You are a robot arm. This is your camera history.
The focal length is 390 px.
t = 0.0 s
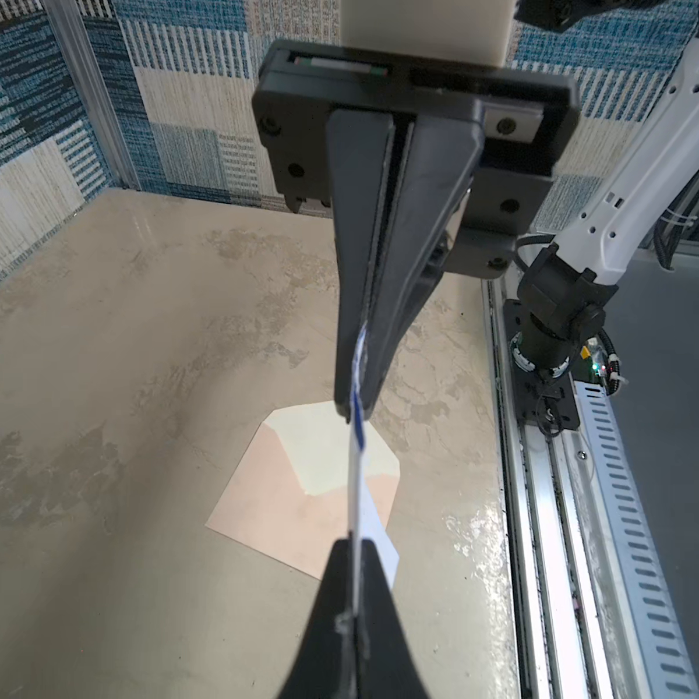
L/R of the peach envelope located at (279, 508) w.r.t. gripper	Left
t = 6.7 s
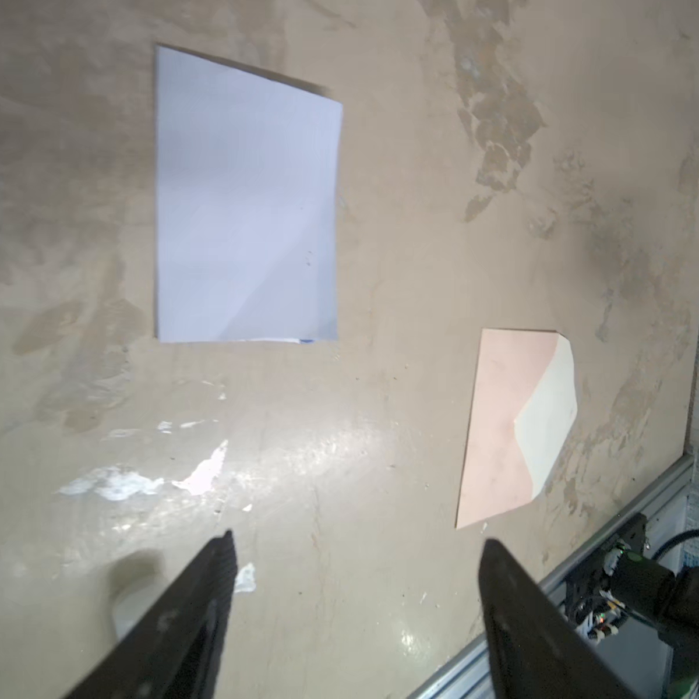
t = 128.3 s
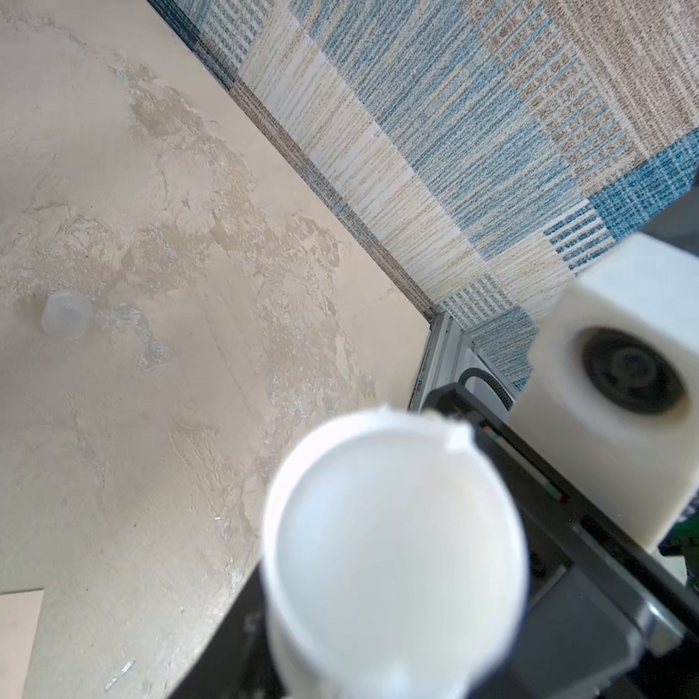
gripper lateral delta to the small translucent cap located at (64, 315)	Left: 20.3 centimeters
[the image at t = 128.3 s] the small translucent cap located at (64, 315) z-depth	28.0 centimeters
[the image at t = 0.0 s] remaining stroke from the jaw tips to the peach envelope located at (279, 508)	21.2 centimeters
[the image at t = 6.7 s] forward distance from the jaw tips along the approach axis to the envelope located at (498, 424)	21.2 centimeters
